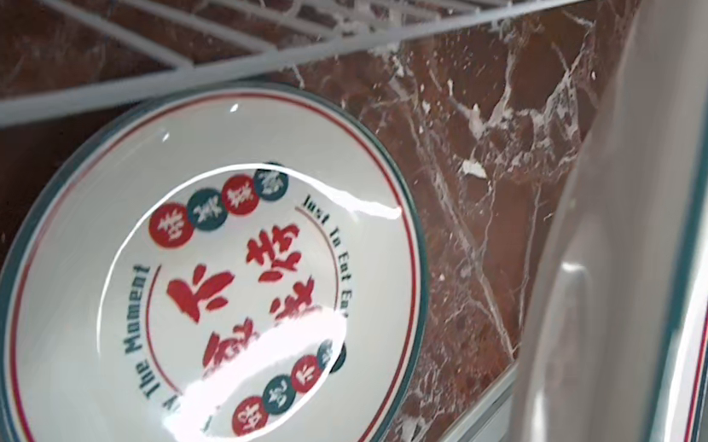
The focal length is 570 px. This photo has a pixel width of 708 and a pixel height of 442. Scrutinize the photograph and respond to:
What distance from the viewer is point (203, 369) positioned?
0.951ft

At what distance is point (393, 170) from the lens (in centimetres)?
33.3

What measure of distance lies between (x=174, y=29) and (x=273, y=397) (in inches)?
6.60

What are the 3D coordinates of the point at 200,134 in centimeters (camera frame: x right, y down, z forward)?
(-6.0, -3.5, 27.1)

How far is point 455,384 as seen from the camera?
15.96 inches

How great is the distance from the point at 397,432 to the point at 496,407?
10.0 centimetres

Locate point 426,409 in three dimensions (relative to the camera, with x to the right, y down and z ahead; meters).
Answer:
(0.052, 0.116, 0.390)

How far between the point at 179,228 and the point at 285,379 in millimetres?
89

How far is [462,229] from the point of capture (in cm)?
40.9

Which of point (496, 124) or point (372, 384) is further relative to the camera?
point (496, 124)

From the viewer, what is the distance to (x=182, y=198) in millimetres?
278

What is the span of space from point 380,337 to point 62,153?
0.172m

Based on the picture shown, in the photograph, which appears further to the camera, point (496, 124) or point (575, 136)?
point (575, 136)

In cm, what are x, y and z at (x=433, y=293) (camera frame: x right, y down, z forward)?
(5.7, 4.5, 39.1)

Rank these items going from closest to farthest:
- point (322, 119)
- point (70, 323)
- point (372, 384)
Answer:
point (70, 323) < point (322, 119) < point (372, 384)

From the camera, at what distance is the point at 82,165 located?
241mm

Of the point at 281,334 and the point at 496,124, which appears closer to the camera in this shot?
the point at 281,334

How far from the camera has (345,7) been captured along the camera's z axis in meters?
0.340

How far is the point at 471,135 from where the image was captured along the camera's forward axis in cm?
41.1

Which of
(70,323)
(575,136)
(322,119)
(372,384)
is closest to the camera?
(70,323)

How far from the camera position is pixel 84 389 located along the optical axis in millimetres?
256

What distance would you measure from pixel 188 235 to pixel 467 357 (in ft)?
0.715

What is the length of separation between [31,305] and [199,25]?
0.123 meters
